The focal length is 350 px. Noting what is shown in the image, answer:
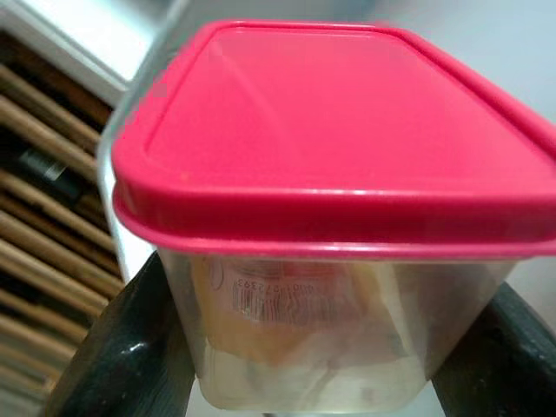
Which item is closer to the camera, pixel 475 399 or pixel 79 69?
pixel 475 399

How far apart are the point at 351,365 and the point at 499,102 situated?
5.7 cm

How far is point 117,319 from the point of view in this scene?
0.197 ft

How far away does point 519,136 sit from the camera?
5.6 centimetres

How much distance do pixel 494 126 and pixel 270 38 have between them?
0.173ft

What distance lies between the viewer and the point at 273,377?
0.08 metres

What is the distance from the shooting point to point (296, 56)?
76mm

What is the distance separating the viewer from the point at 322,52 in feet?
0.26

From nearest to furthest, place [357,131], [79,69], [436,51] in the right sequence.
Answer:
[357,131] < [436,51] < [79,69]

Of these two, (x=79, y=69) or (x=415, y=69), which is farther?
(x=79, y=69)

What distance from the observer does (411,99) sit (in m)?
0.06

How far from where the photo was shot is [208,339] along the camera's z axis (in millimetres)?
66

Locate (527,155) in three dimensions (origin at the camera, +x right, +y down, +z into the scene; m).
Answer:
(0.038, -0.007, 0.053)

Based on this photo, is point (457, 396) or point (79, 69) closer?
point (457, 396)

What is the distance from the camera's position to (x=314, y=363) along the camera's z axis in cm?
7.2

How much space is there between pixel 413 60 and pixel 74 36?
1.053ft

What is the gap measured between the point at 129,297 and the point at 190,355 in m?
0.02

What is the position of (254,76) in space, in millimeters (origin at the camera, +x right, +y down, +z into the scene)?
(-4, -24, 66)

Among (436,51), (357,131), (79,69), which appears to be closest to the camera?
(357,131)

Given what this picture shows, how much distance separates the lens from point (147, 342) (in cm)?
5.7

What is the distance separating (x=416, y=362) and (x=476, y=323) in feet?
0.05

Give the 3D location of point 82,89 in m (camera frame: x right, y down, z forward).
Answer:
(-0.178, -0.105, 0.320)
